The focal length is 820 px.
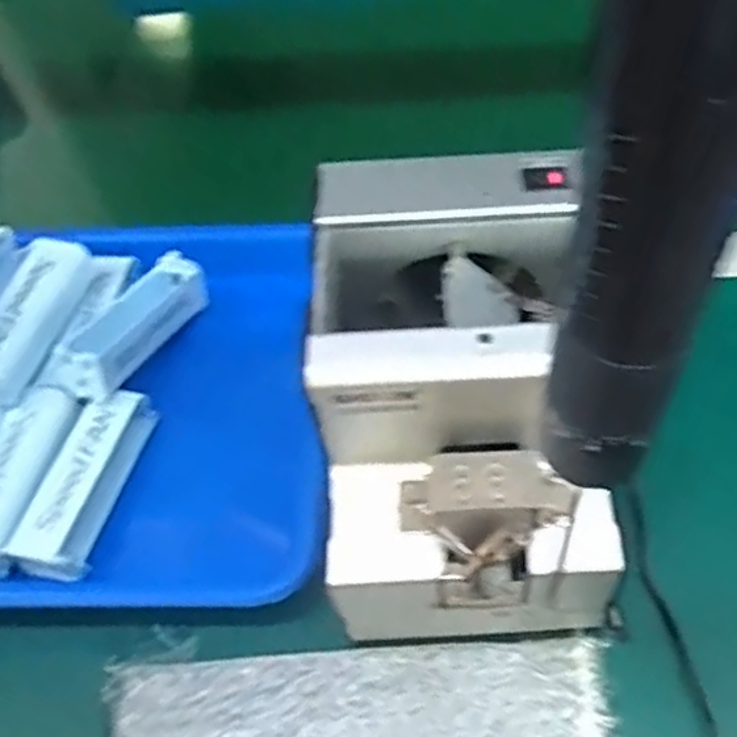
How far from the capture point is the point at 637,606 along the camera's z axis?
38.8 cm

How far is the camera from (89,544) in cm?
44.4

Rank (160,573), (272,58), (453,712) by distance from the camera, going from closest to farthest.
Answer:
(453,712), (160,573), (272,58)

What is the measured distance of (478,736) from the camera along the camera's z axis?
1.196 feet

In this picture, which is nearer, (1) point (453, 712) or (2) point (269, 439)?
(1) point (453, 712)

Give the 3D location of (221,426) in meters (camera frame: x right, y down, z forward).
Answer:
(-0.094, 0.040, 0.556)

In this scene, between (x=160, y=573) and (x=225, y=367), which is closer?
(x=160, y=573)

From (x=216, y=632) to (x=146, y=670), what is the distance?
37 mm

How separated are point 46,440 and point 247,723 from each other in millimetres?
190

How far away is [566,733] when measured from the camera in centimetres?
35.8

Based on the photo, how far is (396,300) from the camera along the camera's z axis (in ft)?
1.363

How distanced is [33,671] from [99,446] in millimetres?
142

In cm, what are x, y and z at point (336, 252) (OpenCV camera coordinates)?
(-1.2, -5.0, 36.8)

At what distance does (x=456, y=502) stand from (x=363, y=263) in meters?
0.118

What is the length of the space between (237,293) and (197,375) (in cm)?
5.9

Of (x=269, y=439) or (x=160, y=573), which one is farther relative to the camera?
(x=269, y=439)

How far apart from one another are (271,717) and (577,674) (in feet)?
0.472

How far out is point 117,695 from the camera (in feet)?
1.305

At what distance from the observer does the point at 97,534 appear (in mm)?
451

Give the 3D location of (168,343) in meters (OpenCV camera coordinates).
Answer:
(-0.117, -0.014, 0.513)

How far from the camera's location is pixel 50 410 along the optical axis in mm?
476

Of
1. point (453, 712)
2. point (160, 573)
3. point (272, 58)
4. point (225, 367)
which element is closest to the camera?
point (453, 712)

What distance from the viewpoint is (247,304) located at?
55.4 centimetres
